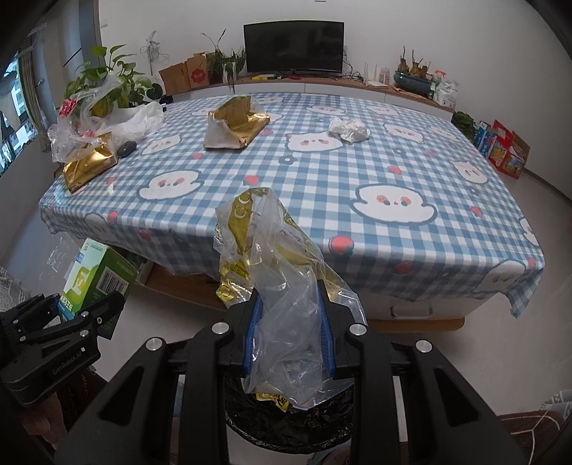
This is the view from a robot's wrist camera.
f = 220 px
[request] Where along the depth axis is the point at [125, 118], counting from the camera (m)?
[reply] 0.448 metres
[request] Say whether the point at [330, 412] is located less than 0.17 metres from the camera that shot this. Answer yes or no.
[reply] no
[request] How much distance lies between the point at [363, 192] and the point at [125, 118], point to point (m)?
[reply] 0.674 metres
[request] does the point at [384, 91] sit further than 1.9 metres away from the lens
Answer yes or no.
[reply] no
[request] What's the distance between the point at [384, 91] and the point at [128, 216] (m)?
[reply] 1.615 metres
[request] Which is the closer of the two, the point at [363, 192] or the point at [364, 353]?
[reply] the point at [364, 353]
